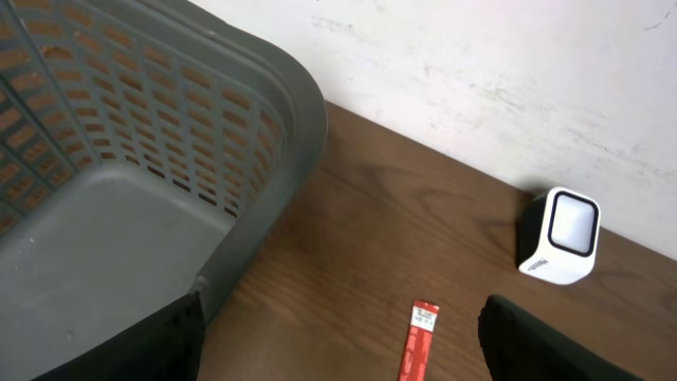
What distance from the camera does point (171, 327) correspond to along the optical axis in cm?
7.7

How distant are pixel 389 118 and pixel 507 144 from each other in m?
0.192

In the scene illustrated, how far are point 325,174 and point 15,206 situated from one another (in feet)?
1.185

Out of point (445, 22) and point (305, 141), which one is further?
point (445, 22)

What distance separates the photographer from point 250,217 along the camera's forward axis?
0.172 meters

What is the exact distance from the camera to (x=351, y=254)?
0.474 m

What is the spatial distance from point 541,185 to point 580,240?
4.97 inches

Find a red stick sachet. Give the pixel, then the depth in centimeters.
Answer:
(420, 339), 43.5 centimeters

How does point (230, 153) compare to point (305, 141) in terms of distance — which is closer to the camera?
point (305, 141)

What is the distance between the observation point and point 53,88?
32.7cm

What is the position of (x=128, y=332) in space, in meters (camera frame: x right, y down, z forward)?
(-0.043, 0.029, 0.068)

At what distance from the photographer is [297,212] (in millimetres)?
485

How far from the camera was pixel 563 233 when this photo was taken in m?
0.483

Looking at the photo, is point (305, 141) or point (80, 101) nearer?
point (305, 141)

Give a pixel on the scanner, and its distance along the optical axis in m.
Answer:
[560,235], 0.482 m

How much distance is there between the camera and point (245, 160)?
0.318 metres

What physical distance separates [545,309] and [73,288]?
0.604 m

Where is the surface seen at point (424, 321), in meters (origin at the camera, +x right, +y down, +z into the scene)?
(0.108, 0.170, 0.448)

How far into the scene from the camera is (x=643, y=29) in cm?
36.1
